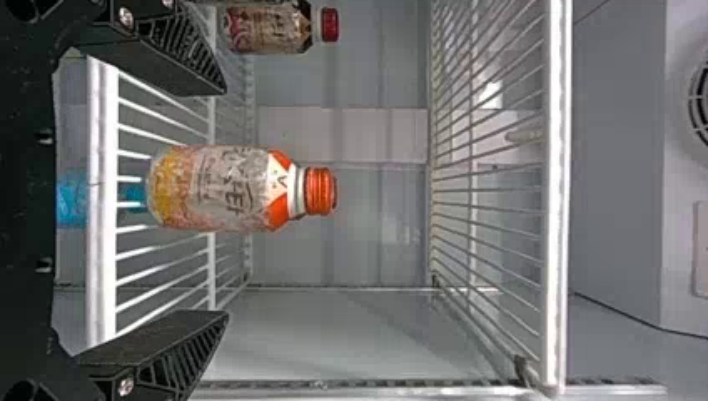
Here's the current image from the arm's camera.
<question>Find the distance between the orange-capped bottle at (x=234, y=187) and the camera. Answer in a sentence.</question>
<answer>I'd say 10 inches.</answer>
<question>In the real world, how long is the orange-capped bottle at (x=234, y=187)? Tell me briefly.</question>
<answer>Around 5 inches long.</answer>
